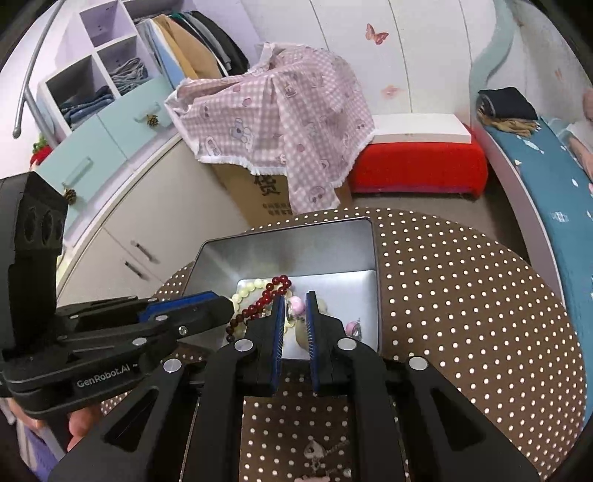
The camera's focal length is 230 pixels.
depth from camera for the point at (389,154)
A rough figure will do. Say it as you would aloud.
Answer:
nine hundred sixty-seven millimetres
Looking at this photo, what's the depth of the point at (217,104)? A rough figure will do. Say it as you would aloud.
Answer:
six hundred fifteen millimetres
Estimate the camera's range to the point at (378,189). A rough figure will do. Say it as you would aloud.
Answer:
one thousand one hundred sixty-two millimetres
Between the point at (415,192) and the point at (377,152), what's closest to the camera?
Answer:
the point at (377,152)
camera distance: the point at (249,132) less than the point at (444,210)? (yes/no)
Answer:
yes
